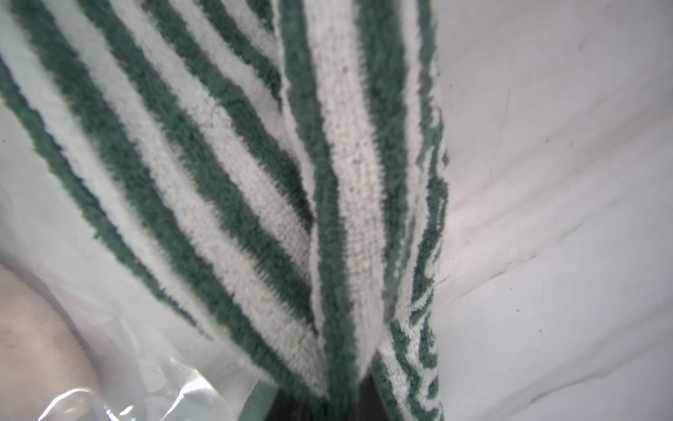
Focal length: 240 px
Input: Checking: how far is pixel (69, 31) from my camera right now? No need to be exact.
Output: 7 cm.
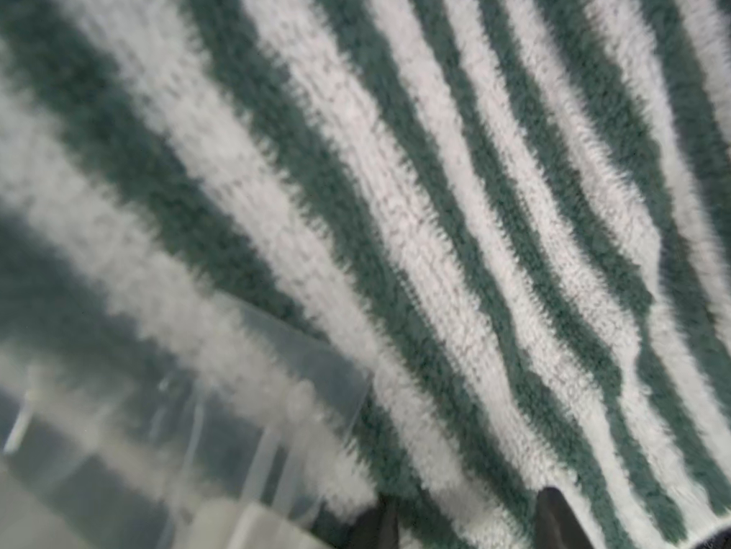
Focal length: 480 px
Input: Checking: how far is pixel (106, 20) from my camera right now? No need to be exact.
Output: 6 cm.
